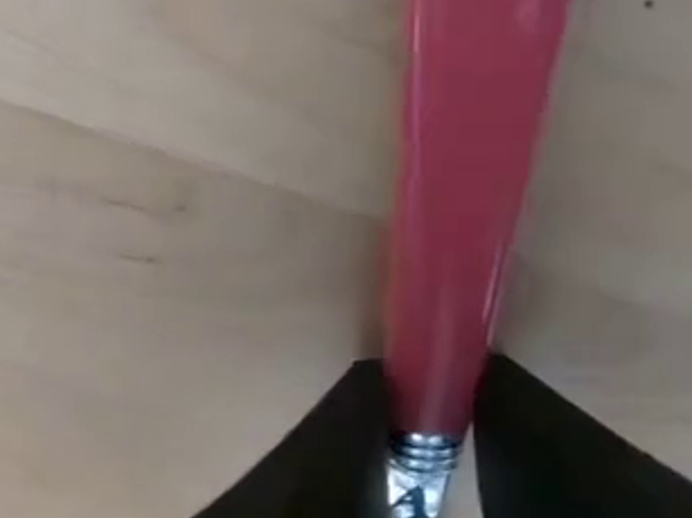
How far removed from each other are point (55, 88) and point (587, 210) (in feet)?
0.241

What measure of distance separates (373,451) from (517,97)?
1.63 inches

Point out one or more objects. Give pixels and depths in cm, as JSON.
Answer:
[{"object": "fork", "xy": [472, 147], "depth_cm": 8.2}]

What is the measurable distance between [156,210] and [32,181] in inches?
0.74

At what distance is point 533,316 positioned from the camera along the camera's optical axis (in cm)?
10.8

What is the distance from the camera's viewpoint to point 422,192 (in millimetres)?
84

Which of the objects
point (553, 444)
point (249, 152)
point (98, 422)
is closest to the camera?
point (553, 444)

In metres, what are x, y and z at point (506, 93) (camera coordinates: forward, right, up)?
(0.079, 0.017, 0.018)

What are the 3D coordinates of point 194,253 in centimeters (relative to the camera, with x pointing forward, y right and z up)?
(10.5, -2.2, 0.1)

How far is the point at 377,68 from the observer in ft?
0.291

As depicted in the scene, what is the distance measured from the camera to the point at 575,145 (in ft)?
0.308

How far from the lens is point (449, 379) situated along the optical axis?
93mm

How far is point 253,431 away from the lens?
0.395ft

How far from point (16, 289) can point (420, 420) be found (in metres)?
0.066

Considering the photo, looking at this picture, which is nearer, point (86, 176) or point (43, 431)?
point (86, 176)

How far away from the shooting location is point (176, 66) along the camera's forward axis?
9.3 centimetres

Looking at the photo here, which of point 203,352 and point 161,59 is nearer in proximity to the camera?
point 161,59

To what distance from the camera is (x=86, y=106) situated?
0.320 feet
